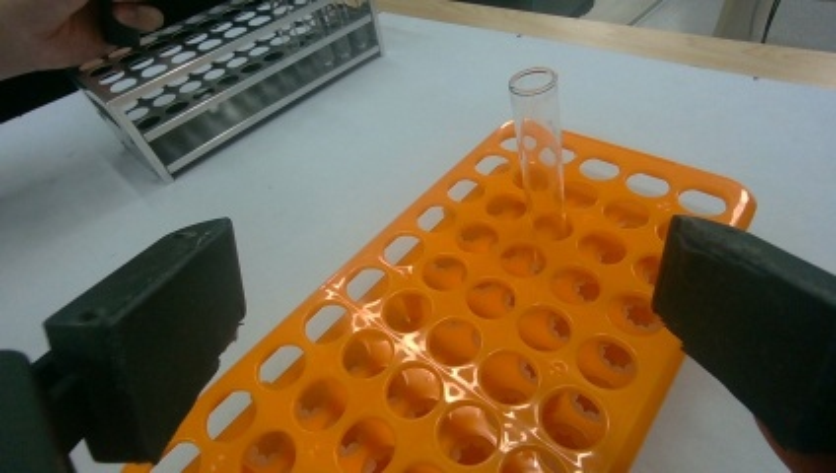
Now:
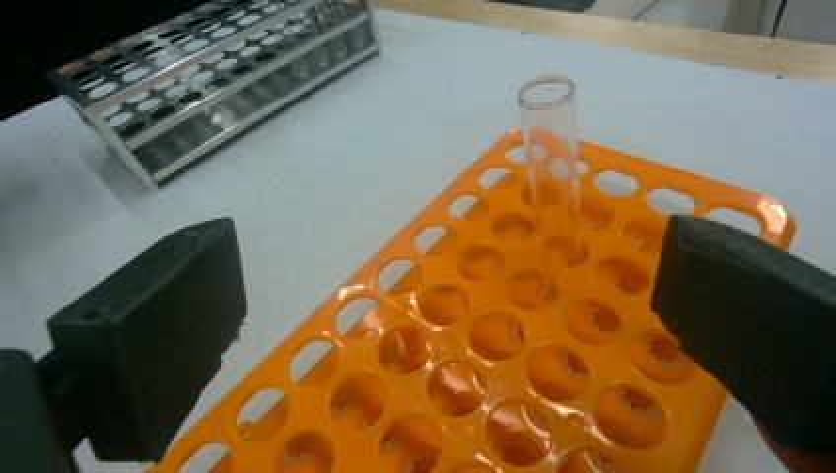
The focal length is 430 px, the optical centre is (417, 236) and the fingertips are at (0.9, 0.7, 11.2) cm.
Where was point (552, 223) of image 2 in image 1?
[541, 203]
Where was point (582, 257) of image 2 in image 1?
[568, 231]
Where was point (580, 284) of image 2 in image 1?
[565, 255]
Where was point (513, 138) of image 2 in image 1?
[506, 131]
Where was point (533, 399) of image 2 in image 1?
[523, 346]
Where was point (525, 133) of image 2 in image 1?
[517, 125]
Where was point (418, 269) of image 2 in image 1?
[421, 244]
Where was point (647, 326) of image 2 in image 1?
[623, 290]
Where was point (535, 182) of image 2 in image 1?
[526, 168]
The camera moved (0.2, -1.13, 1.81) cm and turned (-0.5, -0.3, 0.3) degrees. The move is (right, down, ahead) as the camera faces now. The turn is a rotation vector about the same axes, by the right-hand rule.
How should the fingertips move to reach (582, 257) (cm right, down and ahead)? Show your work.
Same point in image 1: (568, 231)
Lens distortion: small
Without the rotation = (568, 231) rotated by (0.5, 0.3, -0.3) degrees = (571, 226)
Disparity in y = 226 − 257 = -31 px
Pixels from centre = 226 − 236 = -10 px
Depth = (focal length × move down − pixels from centre × move ahead) / disparity = (430 × (-1.13) − (-10) × 1.81) / (-31) = (-485.9 − (-18.1)) / (-31) = -467.8 / (-31) = 15.1 cm
Right of the camera = (x − centre x) × depth / focal length = (582 − 417) × 15.1 / 430 = 5.8 cm
Down from the camera = (y − centre y) × depth / focal length = (257 − 236) × 15.1 / 430 = 0.7 cm
From the fingertips = (right, down, depth) − fingertips = (5.8, 0.7, 15.1) − (0.9, 0.7, 11.2) = (4.9, 0.0, 3.9) cm
Would the fingertips close on that exact spot? no
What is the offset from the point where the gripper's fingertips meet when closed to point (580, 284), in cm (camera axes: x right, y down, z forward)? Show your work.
Same point in image 1: (565, 255)
Lens distortion: small
Without the rotation = (565, 255) rotated by (0.5, 0.3, -0.3) degrees = (568, 250)
Disparity in y = 250 − 284 = -34 px
Pixels from centre = 250 − 236 = 14 px
Depth = (focal length × move down − pixels from centre × move ahead) / disparity = (430 × (-1.13) − 14 × 1.81) / (-34) = (-485.9 − 25.34) / (-34) = -511.24 / (-34) = 15.0 cm
Right of the camera = (x − centre x) × depth / focal length = (580 − 417) × 15.0 / 430 = 5.7 cm
Down from the camera = (y − centre y) × depth / focal length = (284 − 236) × 15.0 / 430 = 1.7 cm
From the fingertips = (right, down, depth) − fingertips = (5.7, 1.7, 15.0) − (0.9, 0.7, 11.2) = (4.8, 1.0, 3.8) cm
Would the fingertips close on that exact spot? no
